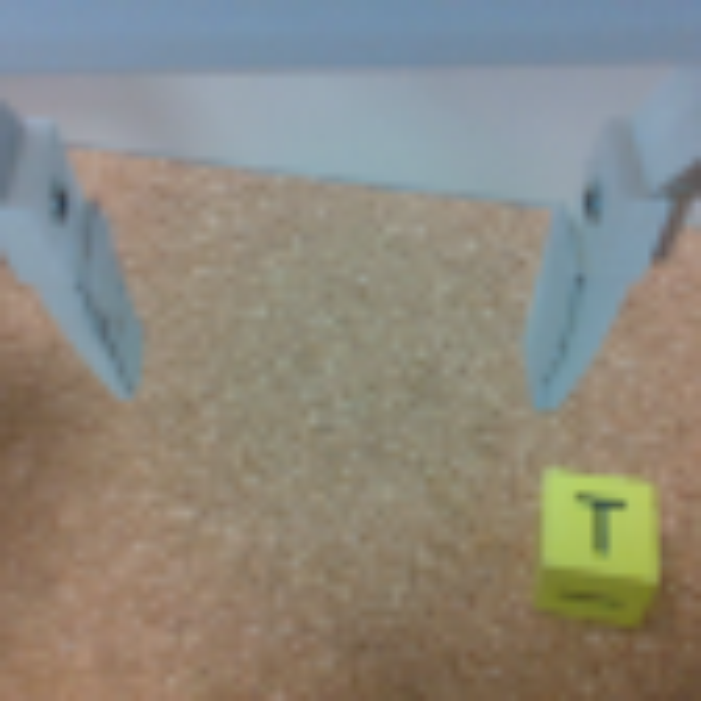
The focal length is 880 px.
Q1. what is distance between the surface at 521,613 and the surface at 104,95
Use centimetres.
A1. 30.7 cm.

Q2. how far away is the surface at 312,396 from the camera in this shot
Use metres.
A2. 0.348 m.

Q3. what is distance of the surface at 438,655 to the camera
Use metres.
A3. 0.285 m.

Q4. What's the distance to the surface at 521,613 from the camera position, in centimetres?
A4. 29.3 cm.

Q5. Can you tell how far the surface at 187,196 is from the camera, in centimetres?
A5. 42.2 cm.

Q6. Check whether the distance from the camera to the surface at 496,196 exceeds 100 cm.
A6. No.

